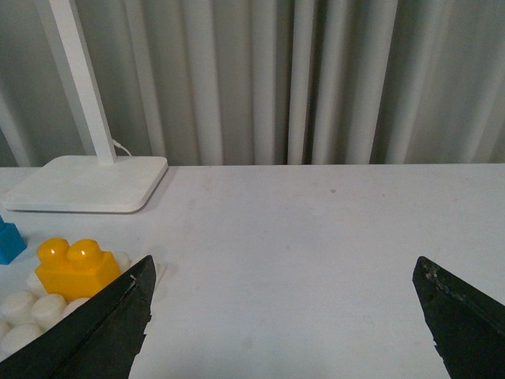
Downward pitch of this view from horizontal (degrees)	31
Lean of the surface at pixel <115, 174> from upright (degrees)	89
